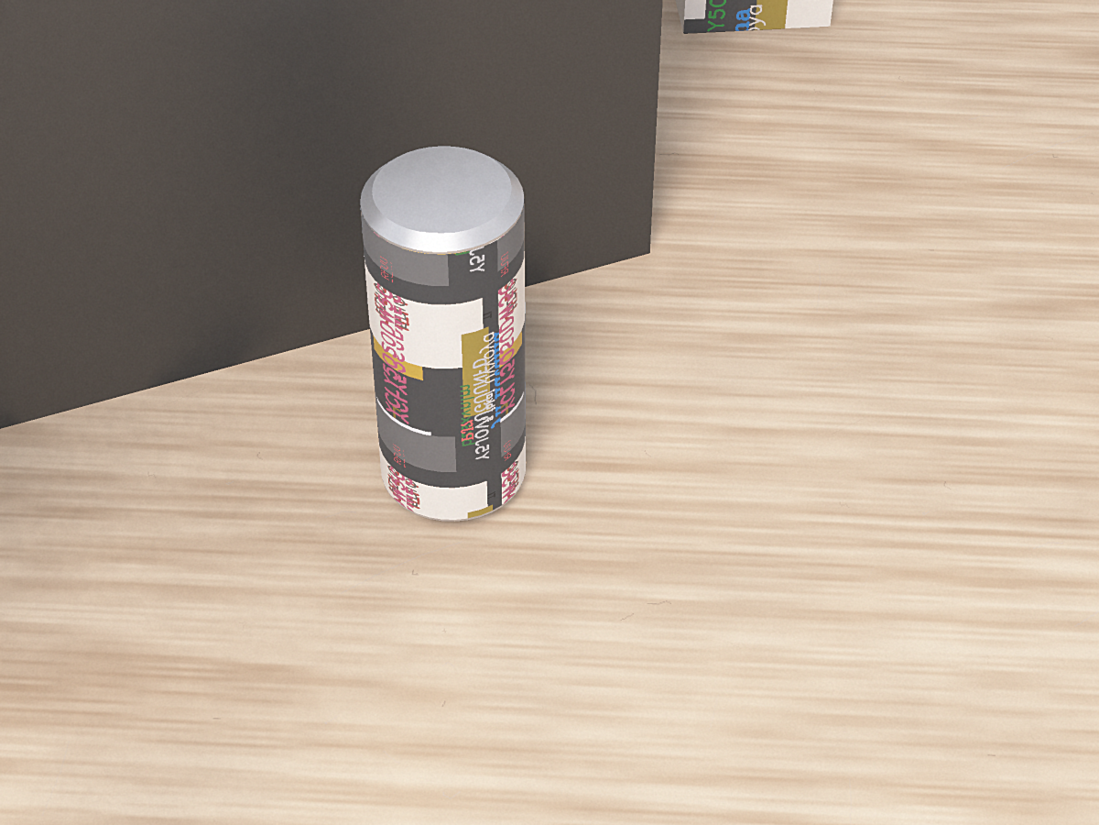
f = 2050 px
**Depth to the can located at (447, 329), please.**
Roughly 0.666m.

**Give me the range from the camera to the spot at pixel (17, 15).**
It's roughly 0.658m from the lens.

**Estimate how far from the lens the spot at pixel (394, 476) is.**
Roughly 0.729m.

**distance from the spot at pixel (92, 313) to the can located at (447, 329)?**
About 0.159m, straight-line.

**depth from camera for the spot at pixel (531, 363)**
Roughly 0.796m from the viewpoint.

